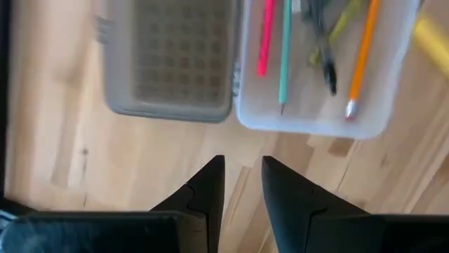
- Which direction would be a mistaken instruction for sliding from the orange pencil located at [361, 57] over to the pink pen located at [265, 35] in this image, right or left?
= right
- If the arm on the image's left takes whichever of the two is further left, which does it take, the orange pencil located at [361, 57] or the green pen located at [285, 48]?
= the green pen
